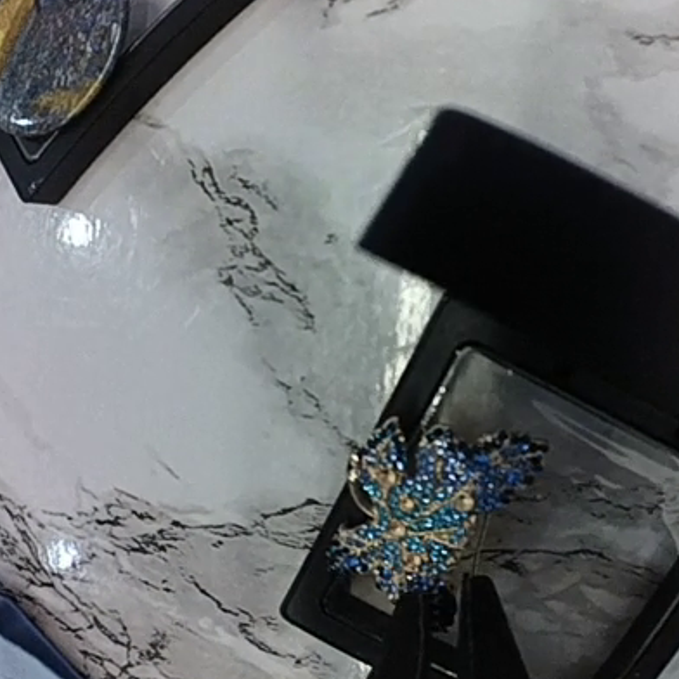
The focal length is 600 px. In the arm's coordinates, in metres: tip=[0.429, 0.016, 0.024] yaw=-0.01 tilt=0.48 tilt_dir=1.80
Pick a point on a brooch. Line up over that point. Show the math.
Brooch: pixel (423, 511)
Going straight down, the gripper lands at: (428, 614)
Error right in the image ≈ 0.000 m
Error up in the image ≈ 0.019 m
Image right, in the arm's axes = (cos(yaw), sin(yaw)) = (cos(-0.01), sin(-0.01)) = (1.000, -0.010)
Image up, in the arm's axes = (-sin(yaw), cos(yaw)) = (0.010, 1.000)
Move = error right * image right + error up * image up = 0.000 * (1.000, -0.010) + 0.019 * (0.010, 1.000) = (0.000, 0.019) m
Goal = tip + move = (0.429, 0.016) + (0.000, 0.019) = (0.429, 0.035) m
Distance to move = sqrt(0.000^2 + 0.019^2) = 0.019 m
Lined up before moving (within 0.02 m)? 0.019 < 0.02, so yes
